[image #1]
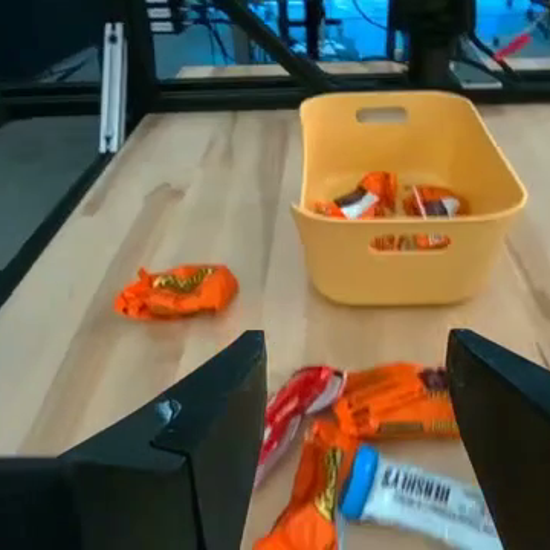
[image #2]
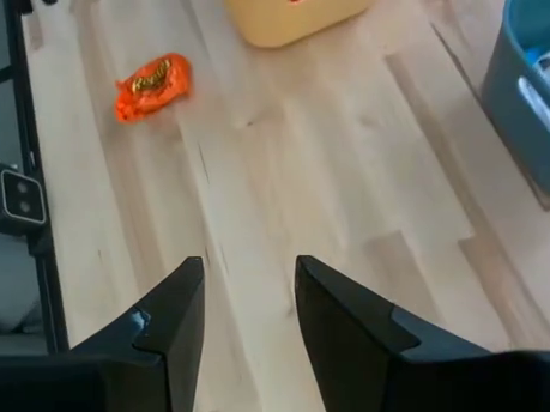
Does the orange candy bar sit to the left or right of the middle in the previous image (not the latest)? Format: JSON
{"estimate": "left"}
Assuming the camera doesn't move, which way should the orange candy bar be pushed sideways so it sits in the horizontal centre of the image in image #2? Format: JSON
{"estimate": "right"}
